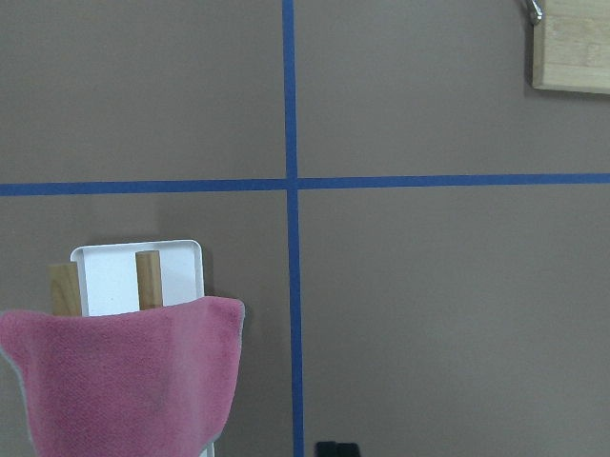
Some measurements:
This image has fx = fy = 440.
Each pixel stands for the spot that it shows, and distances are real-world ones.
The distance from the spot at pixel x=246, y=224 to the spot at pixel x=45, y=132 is 7.1 in.
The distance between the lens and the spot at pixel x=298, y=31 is 15.4 in.
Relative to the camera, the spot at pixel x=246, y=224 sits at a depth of 15.5 in.
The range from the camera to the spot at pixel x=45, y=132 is 14.3 in.
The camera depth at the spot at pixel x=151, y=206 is 15.0 in.
